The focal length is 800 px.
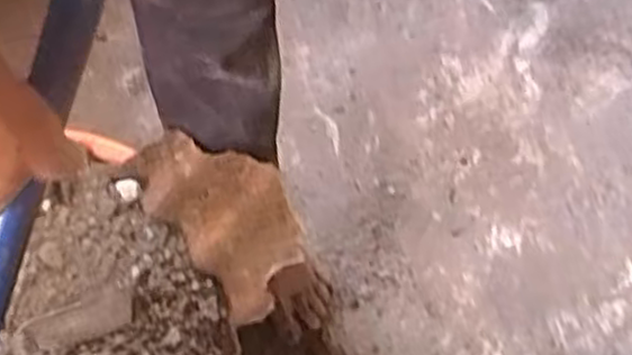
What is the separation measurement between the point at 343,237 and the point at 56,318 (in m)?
0.405

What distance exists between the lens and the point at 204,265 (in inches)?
35.15

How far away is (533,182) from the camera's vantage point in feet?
3.615

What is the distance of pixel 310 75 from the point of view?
3.840 feet

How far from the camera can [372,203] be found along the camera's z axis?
1.082m

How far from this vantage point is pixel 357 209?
3.533ft

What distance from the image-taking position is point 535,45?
1193 millimetres

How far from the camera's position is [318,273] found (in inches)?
40.34

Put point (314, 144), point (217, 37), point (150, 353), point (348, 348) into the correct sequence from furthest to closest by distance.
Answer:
point (314, 144), point (348, 348), point (150, 353), point (217, 37)

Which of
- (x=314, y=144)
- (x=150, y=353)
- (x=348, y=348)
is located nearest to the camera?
(x=150, y=353)

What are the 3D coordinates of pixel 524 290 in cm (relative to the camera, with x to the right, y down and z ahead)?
(24.8, 13.9, 103.3)

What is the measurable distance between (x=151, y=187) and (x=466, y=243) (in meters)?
0.418

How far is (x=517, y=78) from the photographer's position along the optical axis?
117.2 cm

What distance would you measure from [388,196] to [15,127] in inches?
27.38

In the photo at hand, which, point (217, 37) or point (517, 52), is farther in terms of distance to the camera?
point (517, 52)

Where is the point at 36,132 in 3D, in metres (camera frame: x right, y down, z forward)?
(-0.169, -0.028, 0.462)

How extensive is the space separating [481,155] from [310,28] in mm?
310

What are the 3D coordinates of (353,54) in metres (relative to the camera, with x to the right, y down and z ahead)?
(0.050, -0.179, 1.191)

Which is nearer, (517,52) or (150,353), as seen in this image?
(150,353)

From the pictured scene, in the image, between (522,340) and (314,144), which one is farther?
(314,144)

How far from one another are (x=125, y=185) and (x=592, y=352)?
22.45 inches

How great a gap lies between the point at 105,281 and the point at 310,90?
0.461 meters

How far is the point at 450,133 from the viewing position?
1136 millimetres
